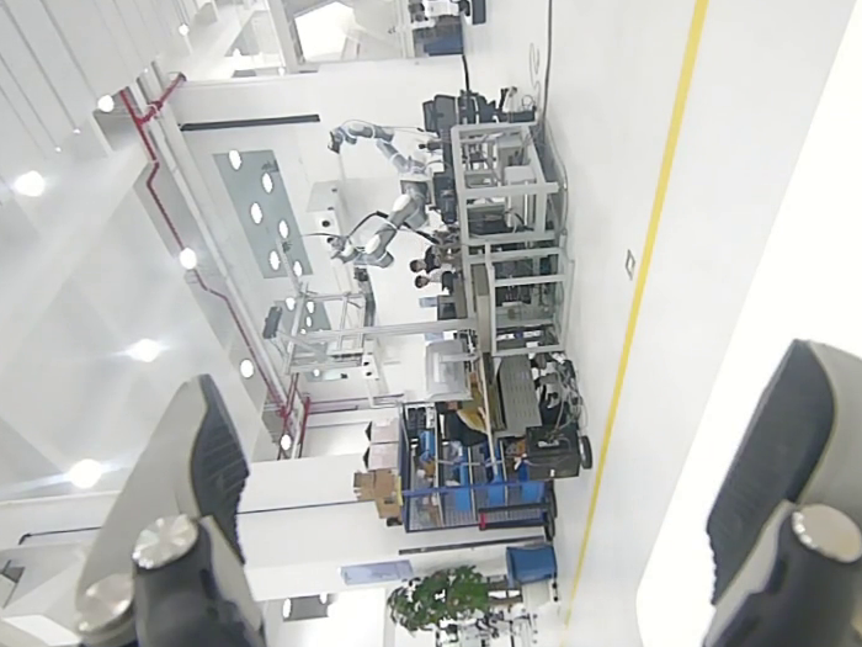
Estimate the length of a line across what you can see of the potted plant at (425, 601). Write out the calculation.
Physical span ≈ 109.8 cm
Opposite edges: (390, 612), (489, 583)
Span in pixels = √((489 - 390)² + (612 - 583)²) = 103 px
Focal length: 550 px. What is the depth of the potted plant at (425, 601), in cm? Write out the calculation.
Distance from the camera = focal length · physical span / span in pixels = 550 · 109.8 / 103 = 586.3 cm
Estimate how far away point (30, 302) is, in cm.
439.9
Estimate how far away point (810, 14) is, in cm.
132.3
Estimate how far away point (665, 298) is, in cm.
240.2
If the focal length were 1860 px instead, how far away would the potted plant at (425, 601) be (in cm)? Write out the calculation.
Distance from the camera = focal length · physical span / span in pixels = 1860 · 109.8 / 103 = 1982.8 cm
